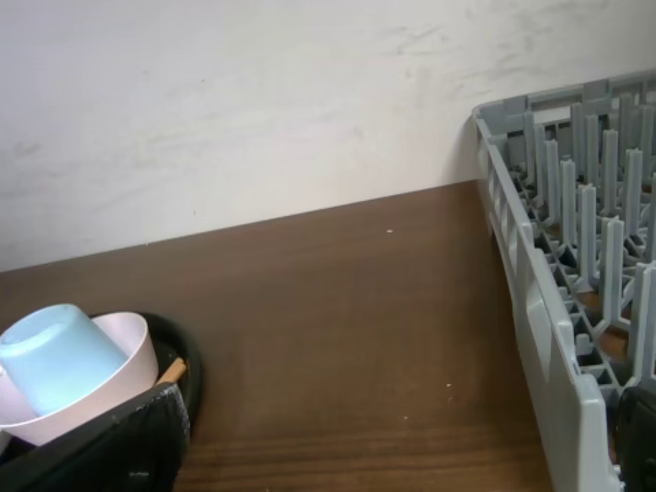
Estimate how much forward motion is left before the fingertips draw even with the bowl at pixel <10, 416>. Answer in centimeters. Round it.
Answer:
17 cm
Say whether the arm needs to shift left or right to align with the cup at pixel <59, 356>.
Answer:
left
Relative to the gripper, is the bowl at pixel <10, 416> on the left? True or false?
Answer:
true
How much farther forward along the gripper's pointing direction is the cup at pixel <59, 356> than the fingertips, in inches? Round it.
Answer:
7 in
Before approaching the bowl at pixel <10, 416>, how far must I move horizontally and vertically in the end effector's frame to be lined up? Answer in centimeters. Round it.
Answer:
left: 28 cm, down: 18 cm
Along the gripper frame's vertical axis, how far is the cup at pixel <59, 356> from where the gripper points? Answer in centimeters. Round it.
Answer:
down: 14 cm
